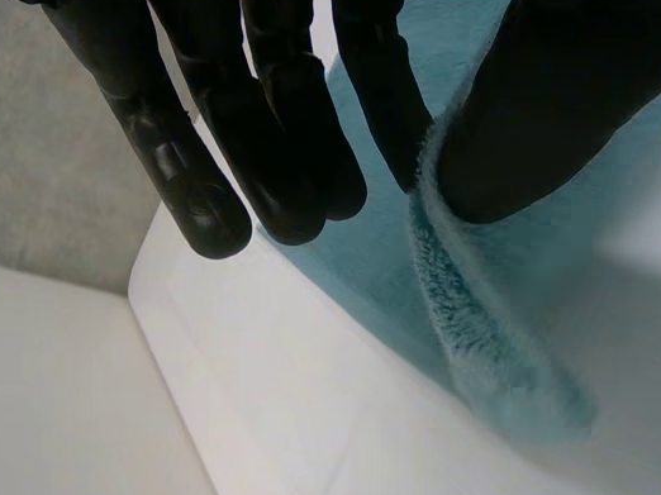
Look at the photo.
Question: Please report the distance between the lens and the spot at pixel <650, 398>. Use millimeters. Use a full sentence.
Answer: The distance between the lens and the spot at pixel <650, 398> is 182 mm.

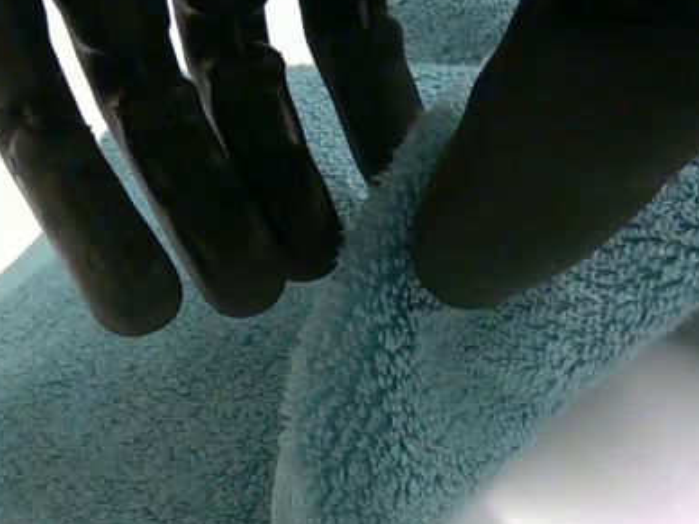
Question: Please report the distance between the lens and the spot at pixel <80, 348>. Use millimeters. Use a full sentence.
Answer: The distance between the lens and the spot at pixel <80, 348> is 208 mm.

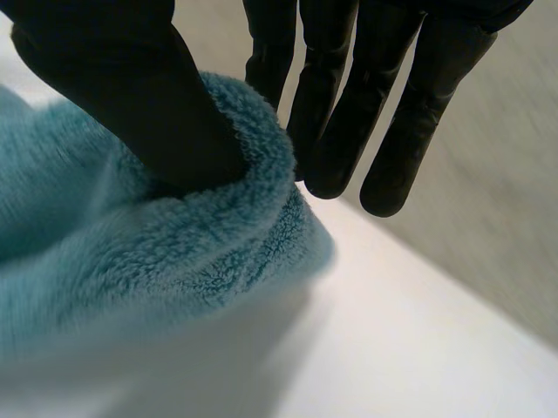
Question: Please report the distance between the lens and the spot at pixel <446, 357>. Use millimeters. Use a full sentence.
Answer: The distance between the lens and the spot at pixel <446, 357> is 390 mm.

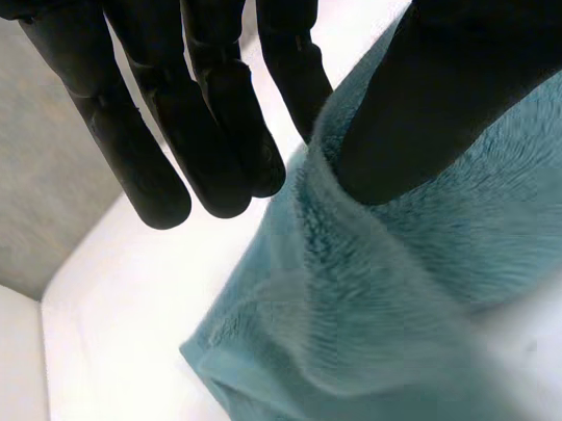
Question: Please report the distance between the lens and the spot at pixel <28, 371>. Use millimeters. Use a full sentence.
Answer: The distance between the lens and the spot at pixel <28, 371> is 450 mm.

